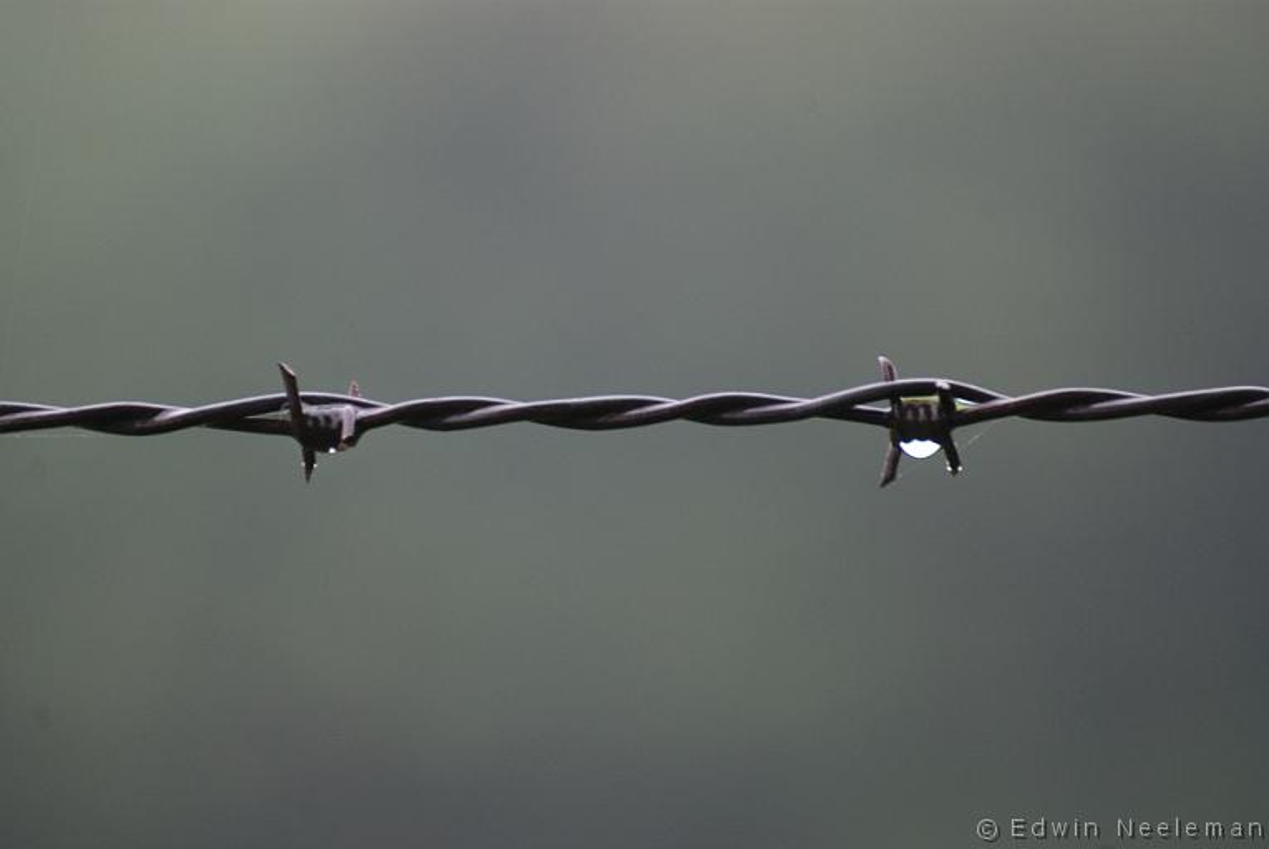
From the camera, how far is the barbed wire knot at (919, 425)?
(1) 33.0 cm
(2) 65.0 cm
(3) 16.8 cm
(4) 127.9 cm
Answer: (1) 33.0 cm
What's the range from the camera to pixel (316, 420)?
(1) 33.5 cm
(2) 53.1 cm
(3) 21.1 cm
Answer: (1) 33.5 cm
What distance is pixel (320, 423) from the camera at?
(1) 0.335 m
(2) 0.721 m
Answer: (1) 0.335 m
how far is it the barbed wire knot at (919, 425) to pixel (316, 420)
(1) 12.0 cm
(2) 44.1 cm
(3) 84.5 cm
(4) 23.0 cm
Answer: (1) 12.0 cm
